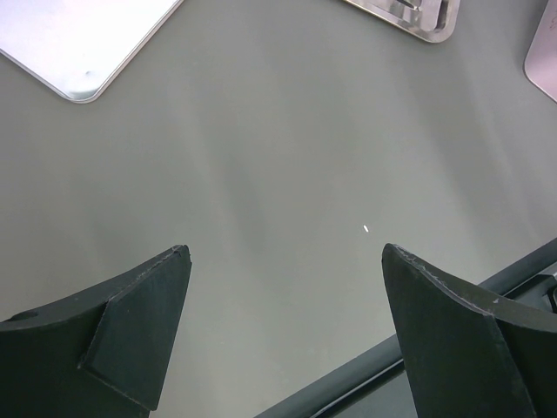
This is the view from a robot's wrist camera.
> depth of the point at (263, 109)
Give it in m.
0.34 m.
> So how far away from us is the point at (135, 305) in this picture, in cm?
Looks like 10 cm.
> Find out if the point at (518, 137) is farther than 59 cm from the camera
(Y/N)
N
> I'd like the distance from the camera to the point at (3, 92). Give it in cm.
About 28 cm from the camera.
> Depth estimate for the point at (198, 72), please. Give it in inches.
Approximately 13 in.
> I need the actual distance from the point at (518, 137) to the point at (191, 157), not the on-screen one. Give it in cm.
I'd say 41 cm.
